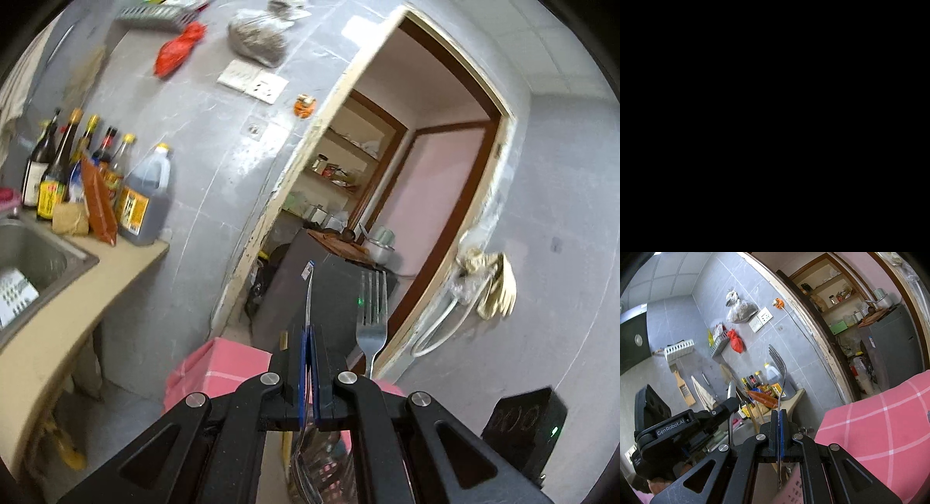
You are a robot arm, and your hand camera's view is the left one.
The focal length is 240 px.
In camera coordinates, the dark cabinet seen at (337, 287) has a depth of 1167 millimetres.
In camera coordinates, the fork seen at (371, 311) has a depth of 176 millimetres.
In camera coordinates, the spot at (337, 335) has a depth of 1291 millimetres.
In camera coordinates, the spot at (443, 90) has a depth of 1184 millimetres.
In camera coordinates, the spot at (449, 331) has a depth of 814 millimetres.
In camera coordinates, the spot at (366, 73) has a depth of 1476 millimetres.
